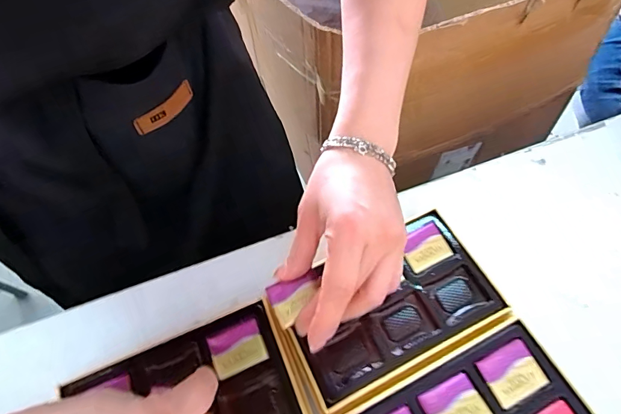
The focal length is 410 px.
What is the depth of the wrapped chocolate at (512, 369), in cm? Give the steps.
Edge pixels: (496, 349), (528, 397)
Physical size ≈ 4.0 cm
Size in the image = √((528 − 496)² + (397 − 349)²) = 58 px
Depth = focal length × physical size / size in the image = 410 × 4.0 / 58 = 28.3 cm
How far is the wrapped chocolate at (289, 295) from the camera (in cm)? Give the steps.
Edge pixels: (267, 300), (319, 280)
Physical size ≈ 4.0 cm
Size in the image = √((319 − 267)² + (300 − 280)²) = 56 px
Depth = focal length × physical size / size in the image = 410 × 4.0 / 56 = 29.3 cm
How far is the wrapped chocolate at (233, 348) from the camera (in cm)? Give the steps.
Edge pixels: (212, 361), (262, 337)
Physical size ≈ 4.3 cm
Size in the image = √((262 − 212)² + (361 − 337)²) = 55 px
Depth = focal length × physical size / size in the image = 410 × 4.3 / 55 = 32.1 cm
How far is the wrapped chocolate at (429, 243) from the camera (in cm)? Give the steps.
Edge pixels: (404, 258), (444, 236)
Physical size ≈ 3.8 cm
Size in the image = √((444 − 404)² + (258 − 236)²) = 46 px
Depth = focal length × physical size / size in the image = 410 × 3.8 / 46 = 33.9 cm
